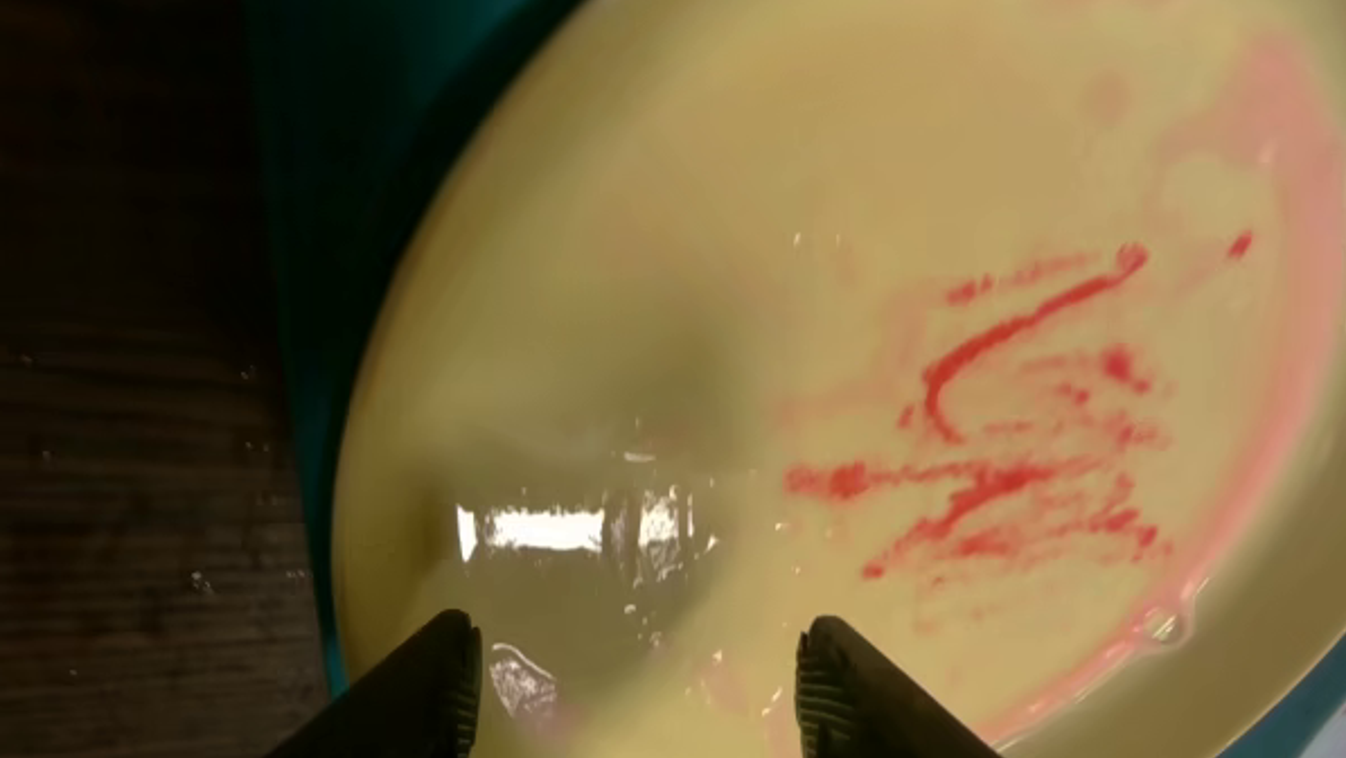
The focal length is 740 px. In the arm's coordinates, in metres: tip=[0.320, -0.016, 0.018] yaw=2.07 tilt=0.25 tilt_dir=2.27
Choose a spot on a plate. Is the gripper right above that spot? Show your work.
Plate: at (866, 321)
Going straight down, the gripper lands at: (602, 556)
Error right in the picture ~ 0.041 m
Error up in the picture ~ 0.036 m
Picture right, in the arm's axes = (cos(yaw), sin(yaw)) = (cos(2.07), sin(2.07)) = (-0.479, 0.878)
Picture up, in the arm's axes = (-sin(yaw), cos(yaw)) = (-0.878, -0.479)
Move = error right * picture right + error up * picture up = 0.041 * (-0.479, 0.878) + 0.036 * (-0.878, -0.479) = (-0.051, 0.019) m
Target = tip + move = (0.320, -0.016) + (-0.051, 0.019) = (0.269, 0.003) m
Distance to move = sqrt((-0.051)**2 + 0.019**2) = 0.054 m
Lined up (within 0.02 m)? 0.054 >= 0.02, so no
